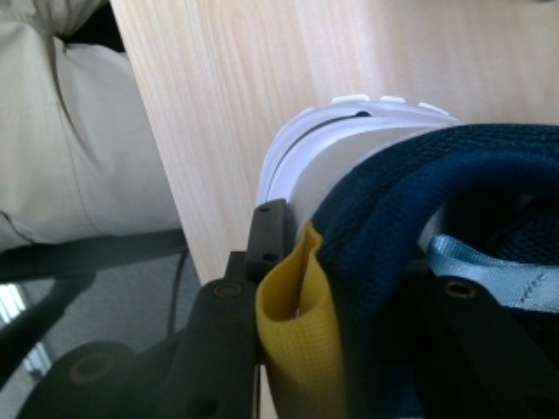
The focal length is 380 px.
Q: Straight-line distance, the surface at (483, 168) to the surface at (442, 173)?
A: ~1.0 centimeters
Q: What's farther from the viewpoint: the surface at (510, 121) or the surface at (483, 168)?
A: It would be the surface at (510, 121).
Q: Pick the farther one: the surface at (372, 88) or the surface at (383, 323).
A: The surface at (372, 88) lies farther out.
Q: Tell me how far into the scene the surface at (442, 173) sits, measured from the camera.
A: Estimated at 8.1 centimeters.
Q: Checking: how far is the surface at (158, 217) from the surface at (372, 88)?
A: 24.7 centimeters or so.
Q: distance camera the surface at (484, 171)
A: Roughly 8.3 centimeters from the viewpoint.
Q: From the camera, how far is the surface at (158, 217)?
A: Maybe 38.0 centimeters.
